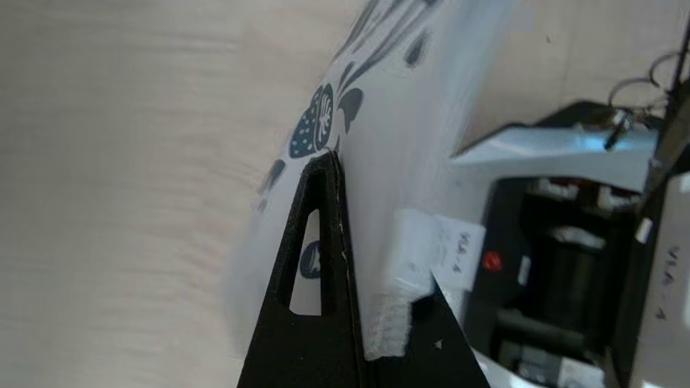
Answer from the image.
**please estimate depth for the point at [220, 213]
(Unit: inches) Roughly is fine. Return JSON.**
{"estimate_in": 10}

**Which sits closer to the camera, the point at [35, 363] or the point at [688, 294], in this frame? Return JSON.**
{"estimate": "point at [35, 363]"}

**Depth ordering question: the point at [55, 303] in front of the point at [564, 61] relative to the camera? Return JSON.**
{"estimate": true}

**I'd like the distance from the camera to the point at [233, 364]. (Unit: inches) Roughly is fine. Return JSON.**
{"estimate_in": 10}

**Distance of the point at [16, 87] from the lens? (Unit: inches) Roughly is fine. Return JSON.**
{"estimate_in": 11}

